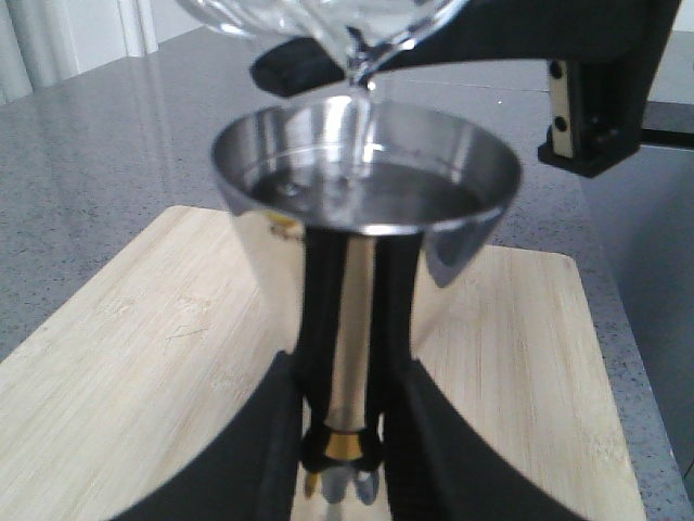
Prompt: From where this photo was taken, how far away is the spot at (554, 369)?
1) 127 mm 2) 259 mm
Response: 2

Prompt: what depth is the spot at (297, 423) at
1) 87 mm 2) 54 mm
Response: 1

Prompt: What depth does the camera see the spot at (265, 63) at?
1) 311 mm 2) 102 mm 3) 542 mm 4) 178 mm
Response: 2

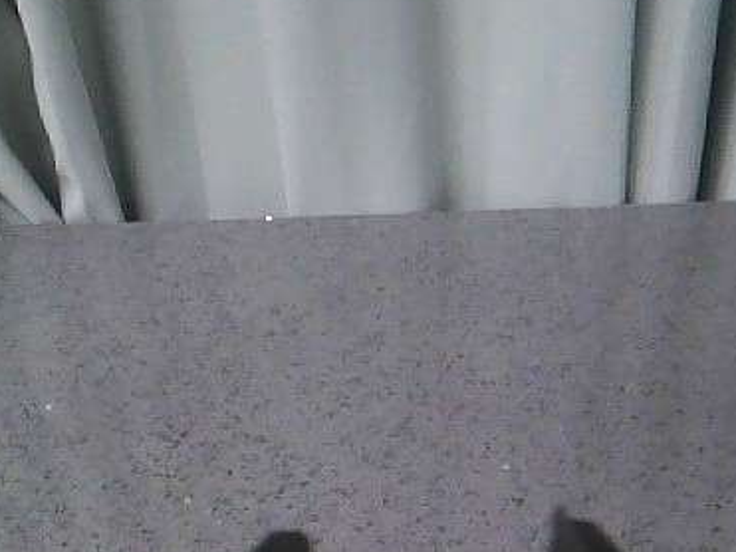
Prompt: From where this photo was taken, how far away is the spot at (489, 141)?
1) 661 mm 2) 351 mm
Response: 1

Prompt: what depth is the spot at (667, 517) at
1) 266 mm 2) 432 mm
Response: 2

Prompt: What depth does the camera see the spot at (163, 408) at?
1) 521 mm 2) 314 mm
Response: 1

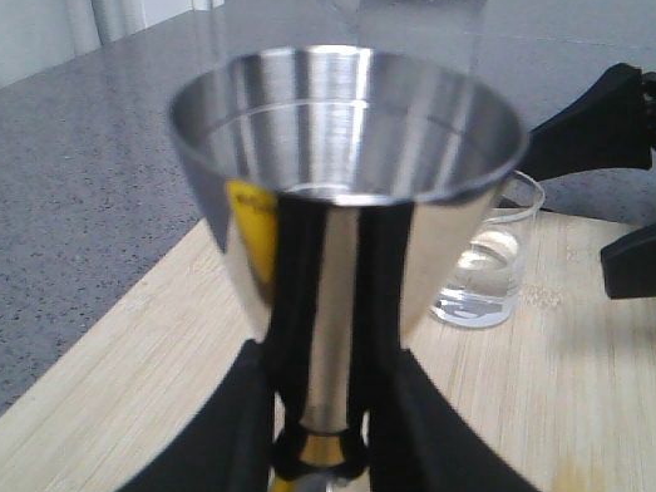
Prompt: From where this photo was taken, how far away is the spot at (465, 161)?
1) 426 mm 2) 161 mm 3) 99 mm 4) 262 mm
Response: 3

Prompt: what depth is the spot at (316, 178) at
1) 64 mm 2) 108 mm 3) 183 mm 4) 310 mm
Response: 2

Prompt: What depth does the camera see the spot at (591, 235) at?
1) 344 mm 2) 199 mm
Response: 1

